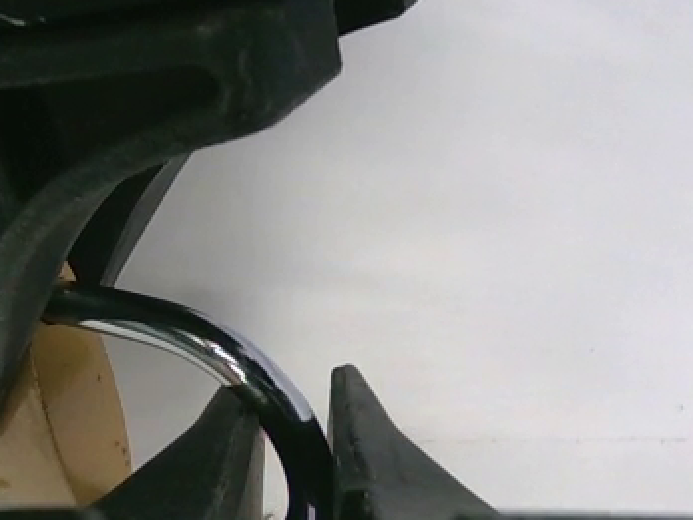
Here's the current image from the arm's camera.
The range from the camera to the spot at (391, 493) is 0.085 metres.
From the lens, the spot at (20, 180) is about 0.084 metres away.
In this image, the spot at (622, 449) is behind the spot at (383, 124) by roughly 0.063 metres.
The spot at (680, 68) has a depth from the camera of 0.322 metres.
